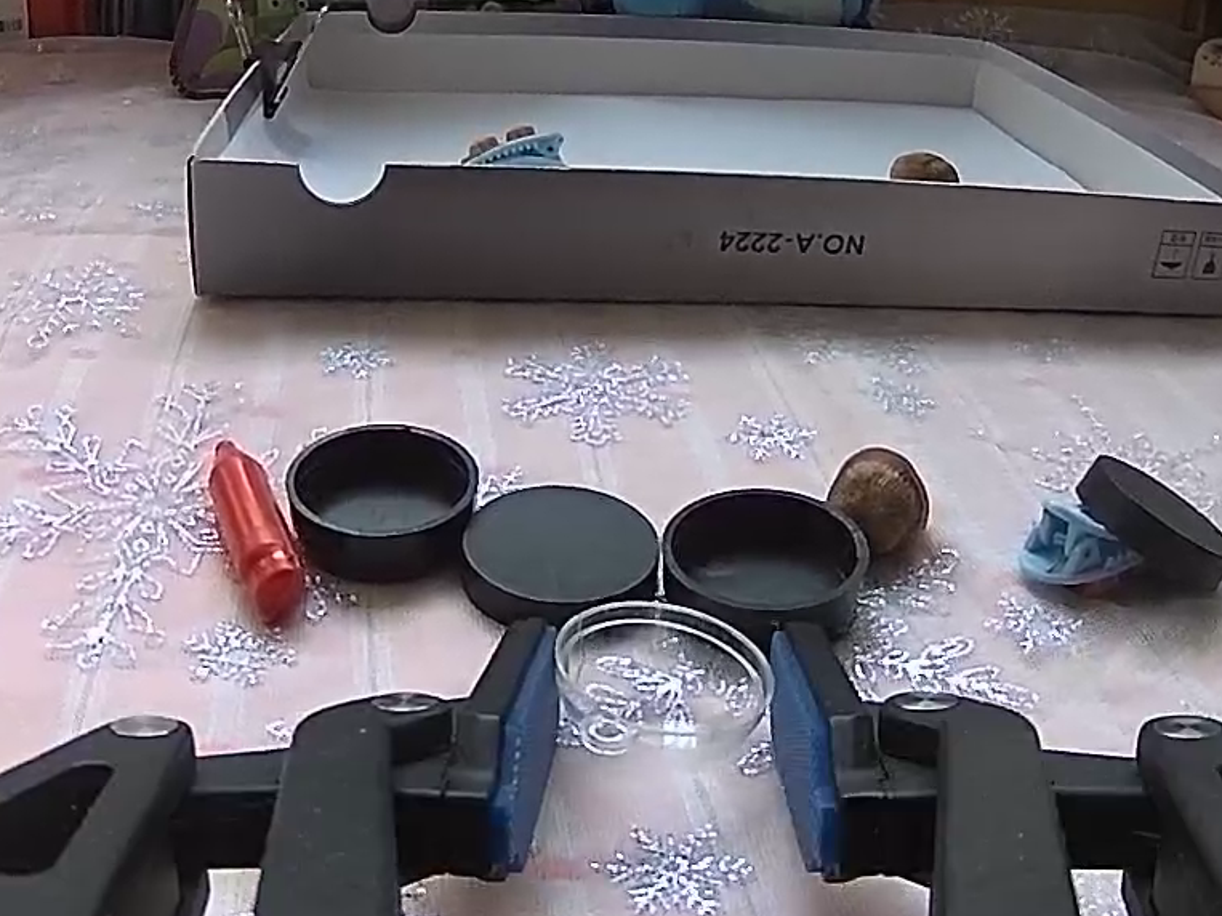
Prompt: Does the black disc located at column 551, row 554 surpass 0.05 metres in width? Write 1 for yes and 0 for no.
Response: 0

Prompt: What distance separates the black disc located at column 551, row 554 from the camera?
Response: The depth of the black disc located at column 551, row 554 is 19.6 centimetres.

